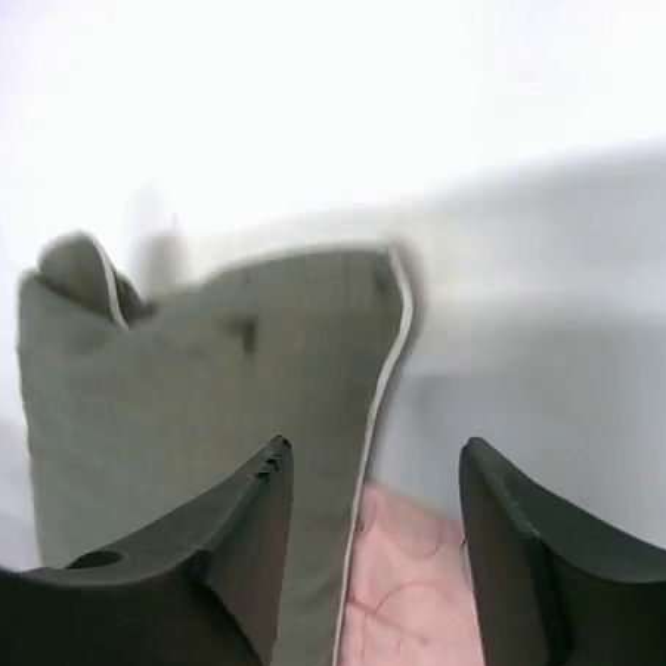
Report fingertip-to-pink cloth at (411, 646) range. Round it. Answer: The fingertips are 11 cm from the pink cloth.
